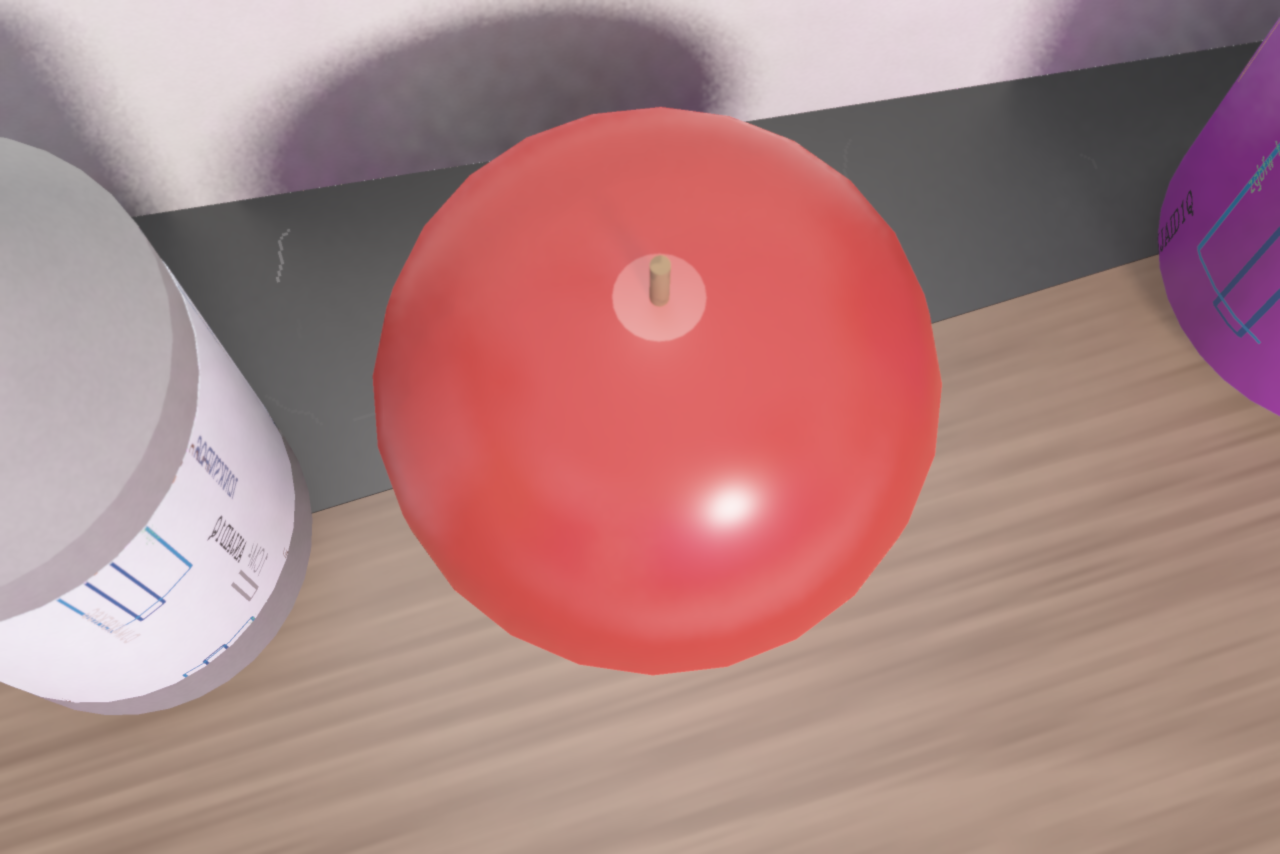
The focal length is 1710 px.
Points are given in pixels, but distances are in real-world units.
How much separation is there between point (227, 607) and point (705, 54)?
0.113 metres

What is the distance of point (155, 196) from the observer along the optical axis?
0.932 ft

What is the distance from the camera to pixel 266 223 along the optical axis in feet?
0.949

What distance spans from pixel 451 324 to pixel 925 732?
10.4 cm

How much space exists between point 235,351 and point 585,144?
3.51 inches

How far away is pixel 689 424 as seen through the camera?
20.5 cm

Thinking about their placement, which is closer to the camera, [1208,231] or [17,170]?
[17,170]

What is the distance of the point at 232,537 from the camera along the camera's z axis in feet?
0.749

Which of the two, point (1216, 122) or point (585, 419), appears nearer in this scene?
point (585, 419)

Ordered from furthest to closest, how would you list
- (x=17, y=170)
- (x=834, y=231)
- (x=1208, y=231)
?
1. (x=1208, y=231)
2. (x=834, y=231)
3. (x=17, y=170)

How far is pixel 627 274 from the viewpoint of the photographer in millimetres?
208

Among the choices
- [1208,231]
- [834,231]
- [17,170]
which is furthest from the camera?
[1208,231]

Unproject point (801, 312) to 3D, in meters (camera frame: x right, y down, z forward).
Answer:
(0.020, -0.014, 0.209)

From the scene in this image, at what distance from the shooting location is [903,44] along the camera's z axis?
27.8 cm

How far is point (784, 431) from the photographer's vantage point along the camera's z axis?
0.680 feet

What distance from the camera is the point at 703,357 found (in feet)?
0.674

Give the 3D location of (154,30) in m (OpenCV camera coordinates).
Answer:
(-0.067, -0.055, 0.237)

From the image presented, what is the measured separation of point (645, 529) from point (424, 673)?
74mm

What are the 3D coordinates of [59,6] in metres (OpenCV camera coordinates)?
(-0.078, -0.056, 0.228)

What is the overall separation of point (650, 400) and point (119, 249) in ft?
0.208

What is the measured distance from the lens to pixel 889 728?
10.43 inches
